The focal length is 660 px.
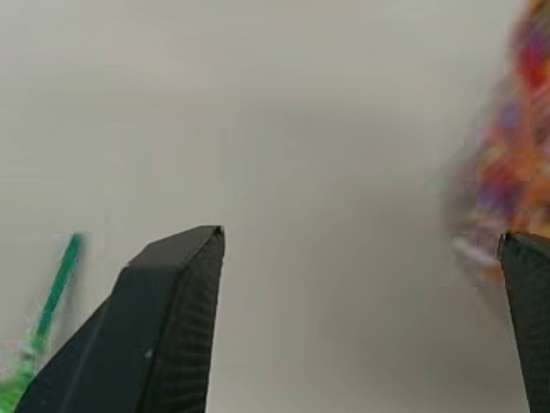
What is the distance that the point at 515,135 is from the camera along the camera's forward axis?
0.216 m

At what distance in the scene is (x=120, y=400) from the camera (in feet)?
0.206

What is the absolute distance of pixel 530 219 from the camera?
21.3 cm

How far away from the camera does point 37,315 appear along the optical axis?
208 mm

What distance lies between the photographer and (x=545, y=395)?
84 millimetres

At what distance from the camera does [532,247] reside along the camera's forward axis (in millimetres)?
91

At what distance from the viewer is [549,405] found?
0.082 metres

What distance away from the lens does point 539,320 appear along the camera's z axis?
0.087 metres

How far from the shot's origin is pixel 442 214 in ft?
0.902
